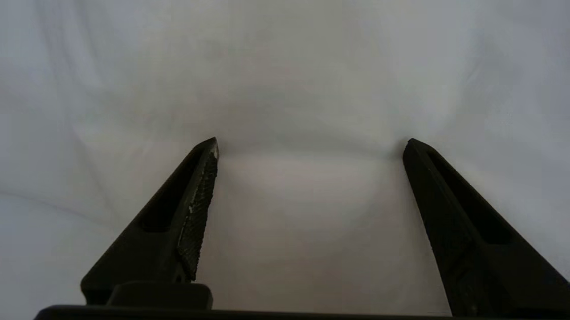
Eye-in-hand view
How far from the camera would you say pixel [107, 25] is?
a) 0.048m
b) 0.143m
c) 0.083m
b)
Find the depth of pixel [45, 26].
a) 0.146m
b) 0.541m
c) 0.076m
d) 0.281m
a)
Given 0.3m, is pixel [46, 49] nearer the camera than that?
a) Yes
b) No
a)
